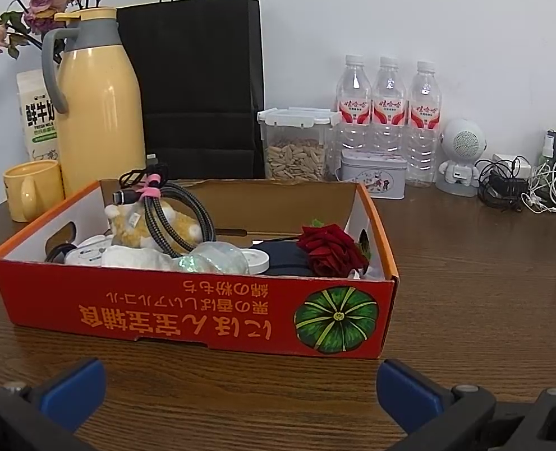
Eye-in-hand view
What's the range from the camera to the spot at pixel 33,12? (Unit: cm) 52.9 cm
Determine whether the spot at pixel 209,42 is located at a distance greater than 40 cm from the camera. Yes
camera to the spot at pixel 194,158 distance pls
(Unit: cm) 70.0 cm
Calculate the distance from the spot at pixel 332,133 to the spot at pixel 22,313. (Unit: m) 0.515 m
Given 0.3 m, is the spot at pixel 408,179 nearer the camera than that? No
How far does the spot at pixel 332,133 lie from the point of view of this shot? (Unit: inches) 25.8 in
